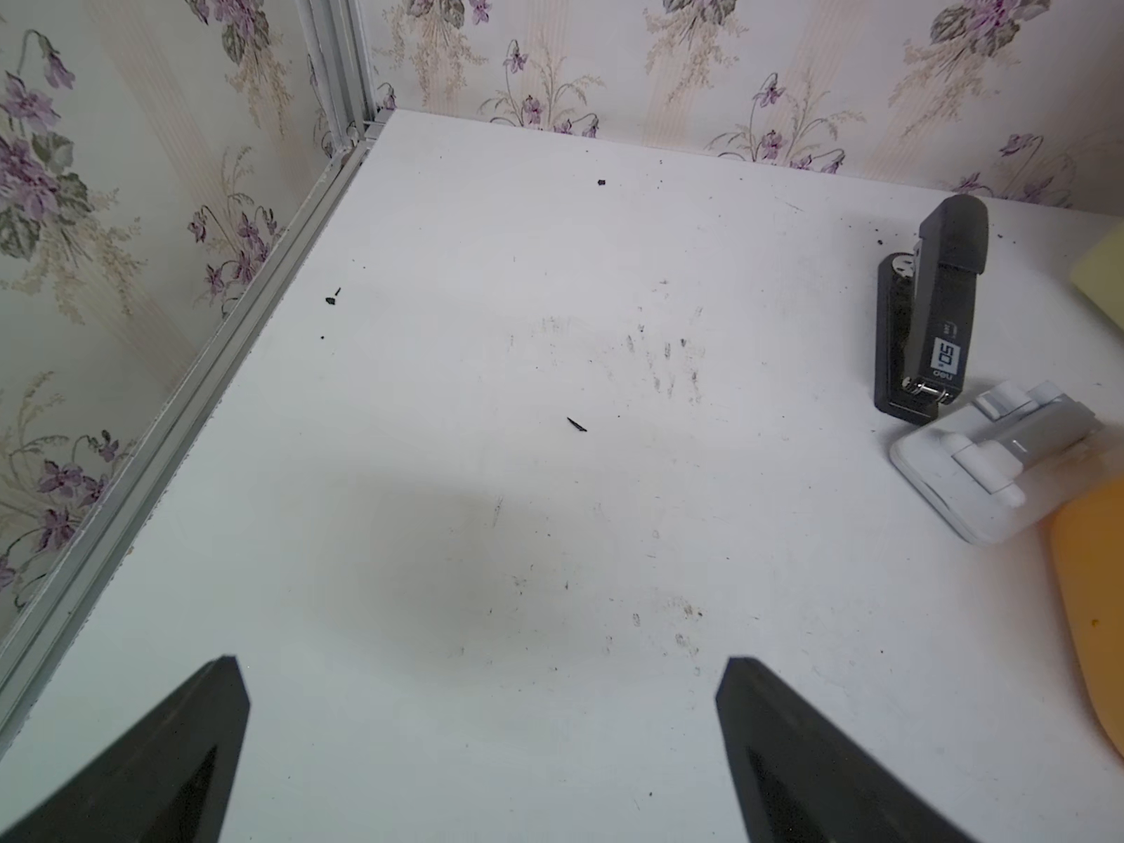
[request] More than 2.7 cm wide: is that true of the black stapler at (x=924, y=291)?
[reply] Yes.
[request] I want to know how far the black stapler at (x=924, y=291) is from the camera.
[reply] 30.4 cm.
